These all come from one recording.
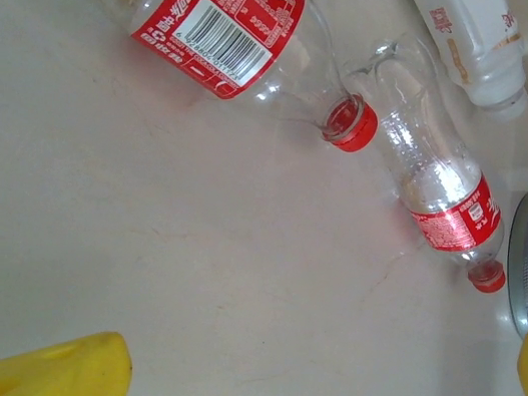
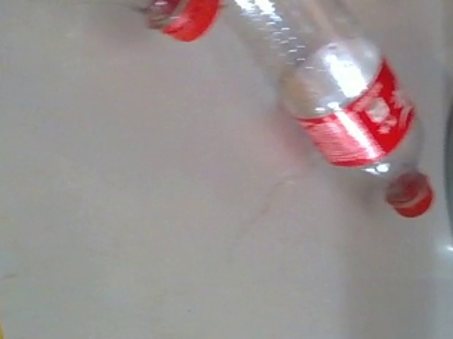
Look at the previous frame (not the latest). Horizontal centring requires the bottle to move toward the left.
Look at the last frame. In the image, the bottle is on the right.
